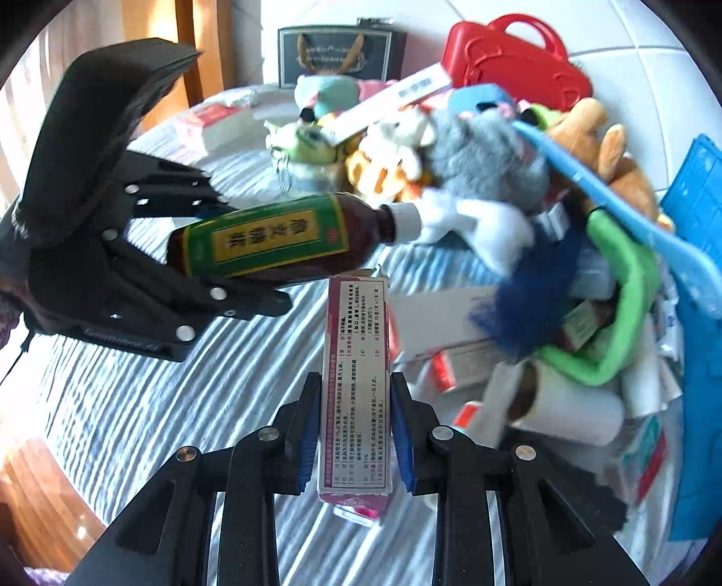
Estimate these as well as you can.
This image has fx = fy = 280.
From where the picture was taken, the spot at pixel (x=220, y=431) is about 151 mm away.
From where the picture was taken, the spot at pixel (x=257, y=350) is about 183 mm away.
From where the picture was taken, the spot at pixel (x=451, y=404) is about 171 mm away.
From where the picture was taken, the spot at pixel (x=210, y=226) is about 113 mm away.
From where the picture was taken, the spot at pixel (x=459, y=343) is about 177 mm away.
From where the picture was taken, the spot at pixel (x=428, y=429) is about 82 mm away.
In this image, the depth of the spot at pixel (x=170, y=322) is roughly 93 mm.
